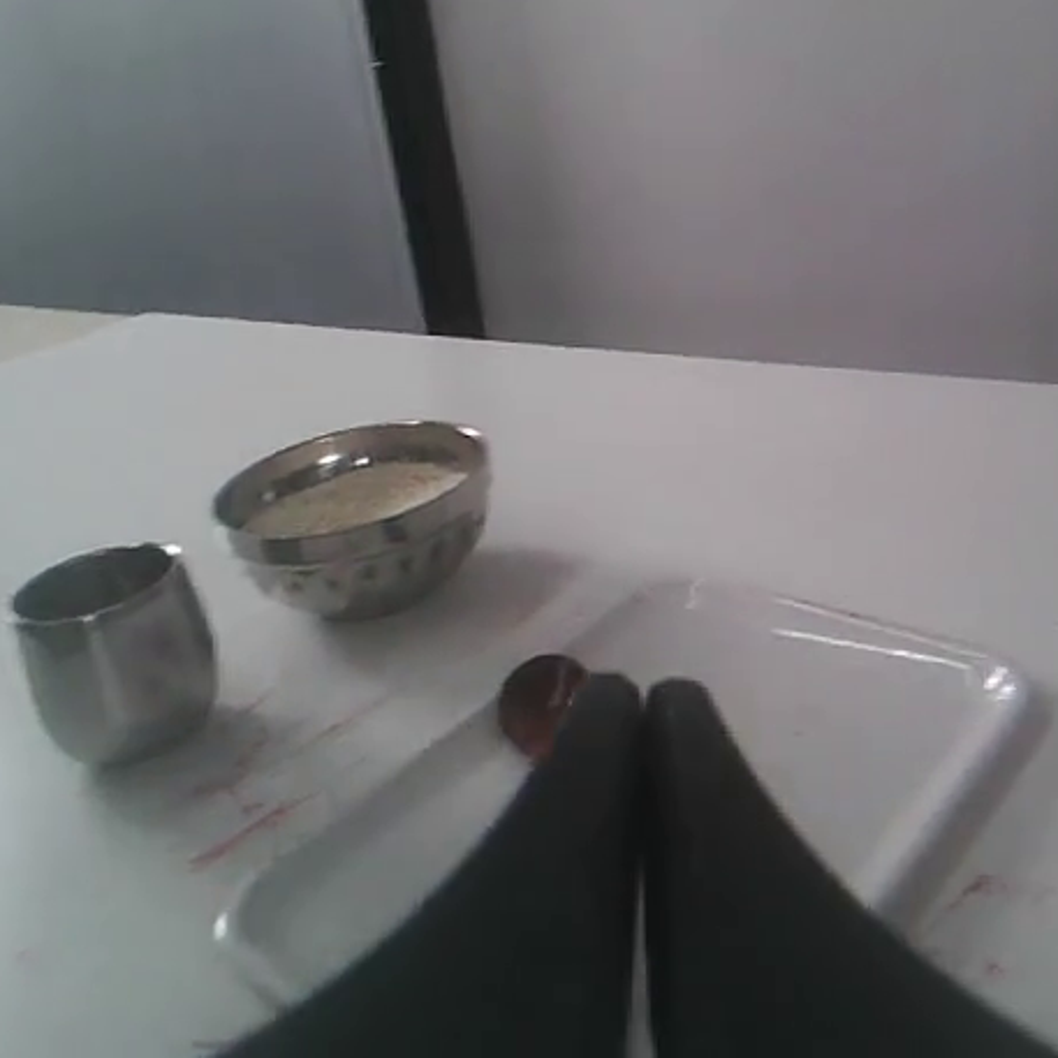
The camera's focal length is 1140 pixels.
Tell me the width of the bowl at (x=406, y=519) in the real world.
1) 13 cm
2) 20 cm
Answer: 1
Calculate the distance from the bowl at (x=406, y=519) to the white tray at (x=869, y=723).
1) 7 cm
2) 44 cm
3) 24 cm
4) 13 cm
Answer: 3
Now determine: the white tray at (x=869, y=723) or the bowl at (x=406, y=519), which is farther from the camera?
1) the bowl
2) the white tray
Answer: 1
